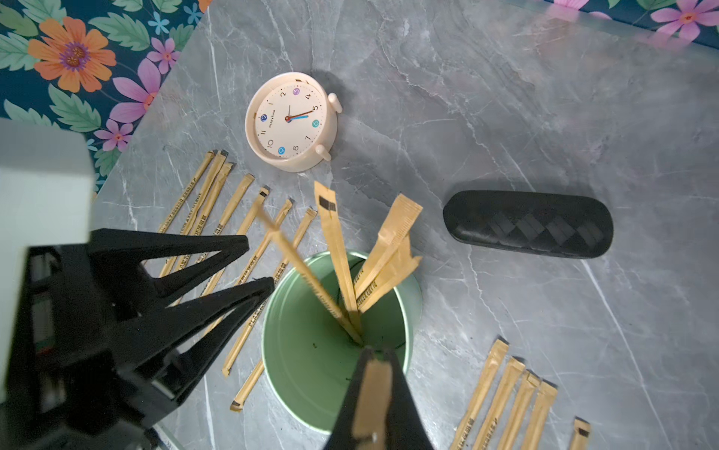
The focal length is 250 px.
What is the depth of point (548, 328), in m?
0.271
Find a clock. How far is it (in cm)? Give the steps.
Position in the image: (290, 117)
Opposite edges: (280, 169), (303, 73)
Size in pixels = sqrt((303 - 280)^2 + (169 - 73)^2) = 99 px
Actual size: about 12.9 cm
Depth = focal length * actual size / size in pixels = 250 * 12.9 / 99 = 32.6 cm
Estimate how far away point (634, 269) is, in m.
0.264
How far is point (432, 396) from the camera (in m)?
0.284
